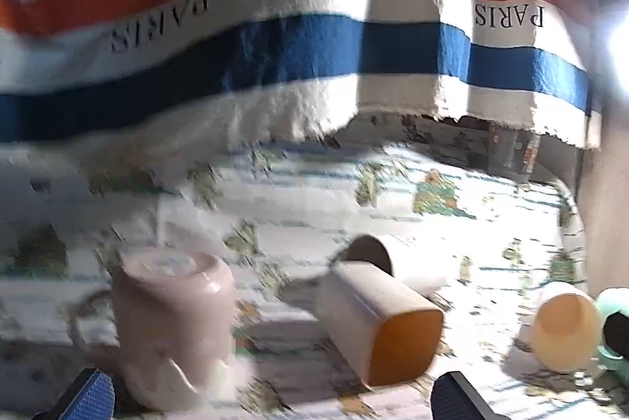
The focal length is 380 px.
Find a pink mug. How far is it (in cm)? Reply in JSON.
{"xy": [174, 326], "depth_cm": 21.1}
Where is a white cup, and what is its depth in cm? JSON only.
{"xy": [401, 261], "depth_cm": 35.9}
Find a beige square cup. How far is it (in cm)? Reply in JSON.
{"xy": [379, 332], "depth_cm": 25.3}
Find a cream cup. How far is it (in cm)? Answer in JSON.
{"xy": [567, 335], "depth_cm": 26.3}
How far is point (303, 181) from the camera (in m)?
0.430
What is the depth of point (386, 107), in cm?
38.7
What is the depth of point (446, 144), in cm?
59.1
